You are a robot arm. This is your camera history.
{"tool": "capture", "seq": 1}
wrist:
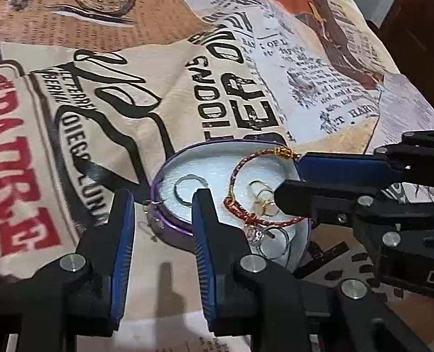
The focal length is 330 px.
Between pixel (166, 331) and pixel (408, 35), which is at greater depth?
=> pixel (408, 35)
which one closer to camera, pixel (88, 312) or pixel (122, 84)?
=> pixel (88, 312)
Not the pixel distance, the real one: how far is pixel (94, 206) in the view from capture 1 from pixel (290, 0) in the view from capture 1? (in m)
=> 0.543
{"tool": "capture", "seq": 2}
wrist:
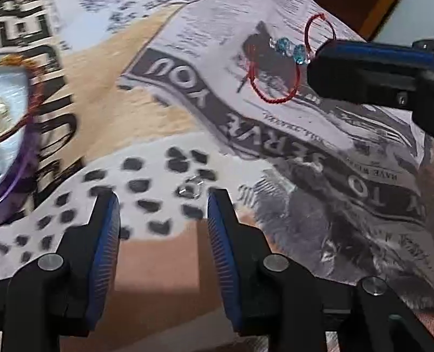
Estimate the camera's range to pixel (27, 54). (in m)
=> 0.199
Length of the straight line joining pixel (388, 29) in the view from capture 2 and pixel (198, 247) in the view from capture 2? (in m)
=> 1.292
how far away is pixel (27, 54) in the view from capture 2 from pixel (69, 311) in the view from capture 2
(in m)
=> 0.205
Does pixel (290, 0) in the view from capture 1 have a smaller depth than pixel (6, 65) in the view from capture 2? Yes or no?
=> no
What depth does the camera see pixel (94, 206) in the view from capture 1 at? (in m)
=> 0.198
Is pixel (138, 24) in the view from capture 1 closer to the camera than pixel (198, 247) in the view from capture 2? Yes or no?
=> no
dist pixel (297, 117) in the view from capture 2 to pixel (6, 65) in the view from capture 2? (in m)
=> 0.186
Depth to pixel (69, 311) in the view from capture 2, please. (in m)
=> 0.066
